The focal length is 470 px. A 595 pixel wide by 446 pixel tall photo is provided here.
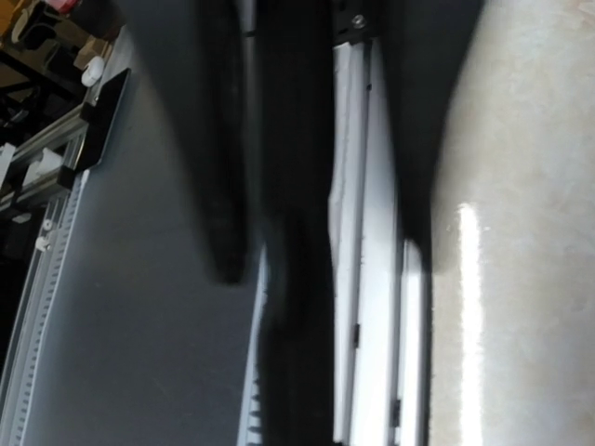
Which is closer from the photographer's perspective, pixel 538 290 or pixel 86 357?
pixel 538 290

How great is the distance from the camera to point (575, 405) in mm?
200

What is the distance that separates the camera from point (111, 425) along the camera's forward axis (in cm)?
39.6

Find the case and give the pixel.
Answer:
(297, 353)

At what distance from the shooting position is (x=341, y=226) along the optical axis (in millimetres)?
326

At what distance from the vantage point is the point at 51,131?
2.386 ft

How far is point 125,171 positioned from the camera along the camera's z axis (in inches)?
21.81

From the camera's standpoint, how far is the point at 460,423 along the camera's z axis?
230mm

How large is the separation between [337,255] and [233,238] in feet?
0.783

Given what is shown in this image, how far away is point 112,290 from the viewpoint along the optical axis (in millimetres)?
473

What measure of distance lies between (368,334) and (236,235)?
217 mm

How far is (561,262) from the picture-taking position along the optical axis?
229mm

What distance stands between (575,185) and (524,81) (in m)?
0.083

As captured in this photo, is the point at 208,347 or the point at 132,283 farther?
the point at 132,283

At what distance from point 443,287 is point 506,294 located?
1.45 inches

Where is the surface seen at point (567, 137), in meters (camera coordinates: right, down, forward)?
(0.160, -0.050, 0.251)

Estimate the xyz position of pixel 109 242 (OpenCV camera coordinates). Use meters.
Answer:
(-0.206, 0.022, 0.512)

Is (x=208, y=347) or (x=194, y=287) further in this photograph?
(x=194, y=287)
